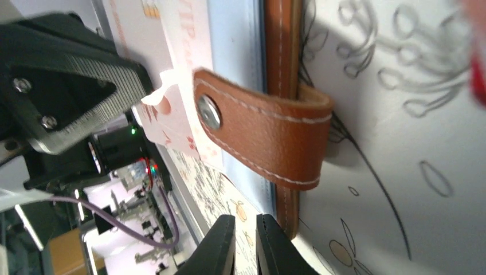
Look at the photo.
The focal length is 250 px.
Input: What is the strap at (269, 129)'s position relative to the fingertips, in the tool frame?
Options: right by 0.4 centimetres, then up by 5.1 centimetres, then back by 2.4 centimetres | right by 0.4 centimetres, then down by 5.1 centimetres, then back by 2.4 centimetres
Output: right by 0.4 centimetres, then up by 5.1 centimetres, then back by 2.4 centimetres
